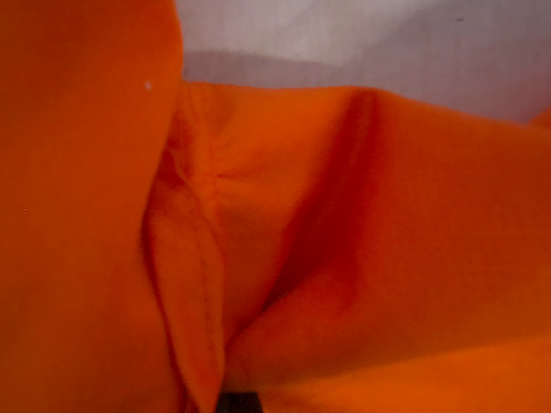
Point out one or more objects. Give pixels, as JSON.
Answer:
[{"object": "cloth", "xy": [408, 247]}]

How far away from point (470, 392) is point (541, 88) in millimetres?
78

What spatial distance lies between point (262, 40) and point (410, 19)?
1.46 inches

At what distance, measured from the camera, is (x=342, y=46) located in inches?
3.09

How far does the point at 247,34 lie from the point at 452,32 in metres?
0.051

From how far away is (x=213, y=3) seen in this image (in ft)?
0.247

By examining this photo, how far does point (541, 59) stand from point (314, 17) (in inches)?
2.24

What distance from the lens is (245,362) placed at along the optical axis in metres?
0.086

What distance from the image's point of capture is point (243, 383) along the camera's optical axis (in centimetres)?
8.1

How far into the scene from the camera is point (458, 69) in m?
0.082

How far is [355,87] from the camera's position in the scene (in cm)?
8.0

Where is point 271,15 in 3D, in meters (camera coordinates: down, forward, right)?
(-0.046, 0.077, -0.002)

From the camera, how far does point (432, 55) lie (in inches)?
3.19

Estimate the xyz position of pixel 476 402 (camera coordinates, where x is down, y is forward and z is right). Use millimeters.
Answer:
(52, 91, 56)

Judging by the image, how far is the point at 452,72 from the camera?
8.2 centimetres
